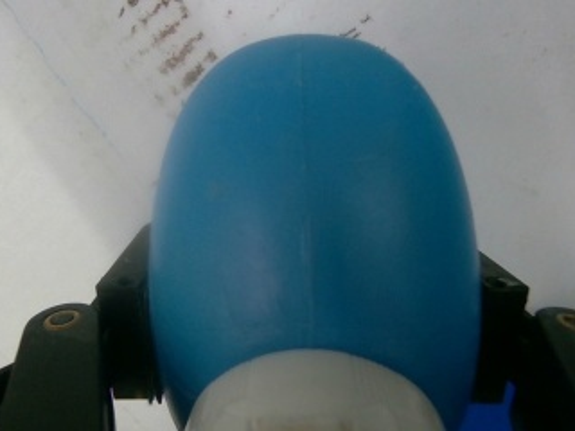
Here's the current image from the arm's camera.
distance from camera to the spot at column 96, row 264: 0.242 m.
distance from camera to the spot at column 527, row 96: 0.201 m.
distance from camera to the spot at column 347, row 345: 0.061 m.
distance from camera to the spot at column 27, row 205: 0.226 m.
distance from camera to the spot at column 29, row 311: 0.257 m.
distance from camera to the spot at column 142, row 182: 0.220 m.
